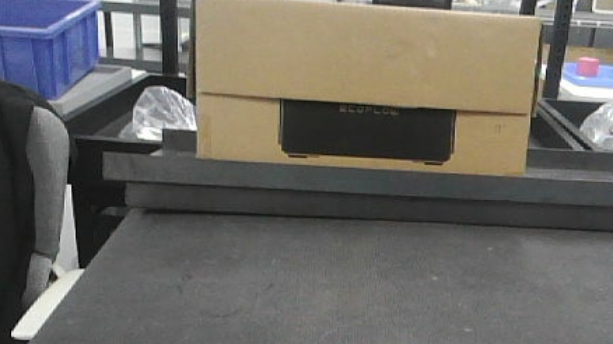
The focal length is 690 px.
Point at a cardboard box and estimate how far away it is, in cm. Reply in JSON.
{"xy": [325, 83], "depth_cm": 90.7}
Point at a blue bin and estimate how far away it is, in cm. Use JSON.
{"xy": [35, 41], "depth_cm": 133.5}
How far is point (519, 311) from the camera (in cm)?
76.5
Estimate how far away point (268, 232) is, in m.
0.902
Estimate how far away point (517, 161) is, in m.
0.966
